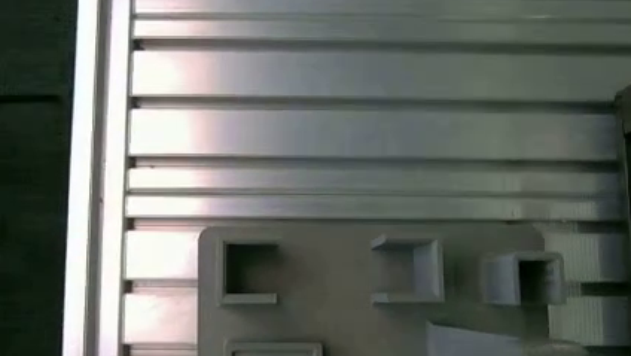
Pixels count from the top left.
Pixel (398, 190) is 0 centimetres above the table.
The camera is 38 centimetres above the table.
